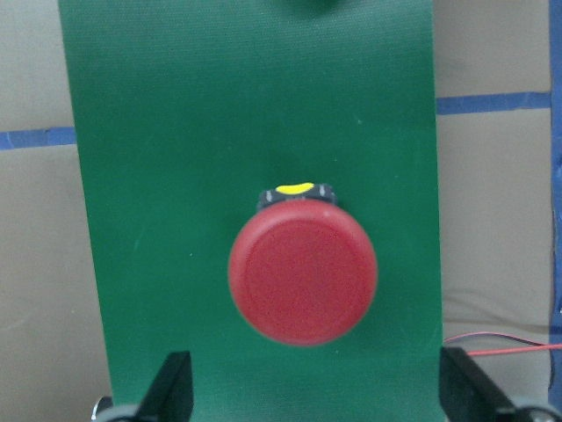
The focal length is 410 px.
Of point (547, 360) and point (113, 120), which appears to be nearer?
point (113, 120)

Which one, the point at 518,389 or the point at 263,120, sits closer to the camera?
the point at 263,120

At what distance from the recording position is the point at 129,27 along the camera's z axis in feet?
0.530

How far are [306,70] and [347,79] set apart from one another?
1.7cm

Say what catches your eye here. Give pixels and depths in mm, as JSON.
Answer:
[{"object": "yellow button", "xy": [297, 188], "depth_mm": 168}, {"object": "red cap", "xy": [304, 276], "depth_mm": 142}]

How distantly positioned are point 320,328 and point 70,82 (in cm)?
13.7

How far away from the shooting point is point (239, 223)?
0.172 m

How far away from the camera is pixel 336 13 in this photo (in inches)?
6.37

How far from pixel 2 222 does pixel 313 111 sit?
20.5 cm

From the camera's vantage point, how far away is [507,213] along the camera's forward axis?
0.244 meters

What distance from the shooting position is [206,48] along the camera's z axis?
0.163 meters

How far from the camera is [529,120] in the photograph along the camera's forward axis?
0.238 meters

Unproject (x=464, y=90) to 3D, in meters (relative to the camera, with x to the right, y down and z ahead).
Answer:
(0.106, -0.070, 0.236)

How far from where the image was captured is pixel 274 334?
14.5cm

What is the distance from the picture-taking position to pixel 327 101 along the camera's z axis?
16.6 centimetres

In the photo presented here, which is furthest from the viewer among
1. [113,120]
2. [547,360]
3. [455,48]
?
[547,360]

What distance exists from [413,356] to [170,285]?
11.0 cm

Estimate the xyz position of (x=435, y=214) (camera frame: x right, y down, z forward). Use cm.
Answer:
(6.4, 0.1, 17.0)
